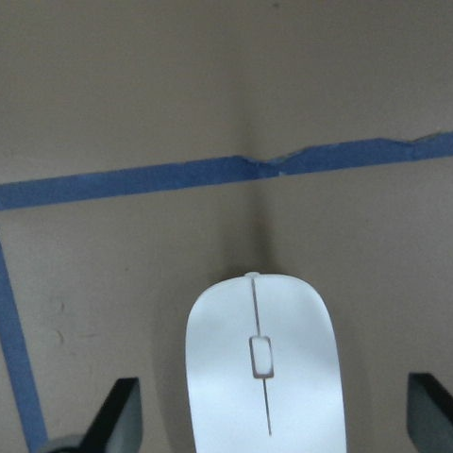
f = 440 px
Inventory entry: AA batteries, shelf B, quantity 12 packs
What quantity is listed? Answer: The listed quantity is 12 packs.
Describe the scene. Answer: A white computer mouse with a scroll wheel lies on a plain brownish-grey surface. Strips of blue tape run across the surface above it and down the left side. Dark gripper fingertips show at the lower left and right.
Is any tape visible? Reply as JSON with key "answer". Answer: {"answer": "yes"}
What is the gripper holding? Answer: Nothing
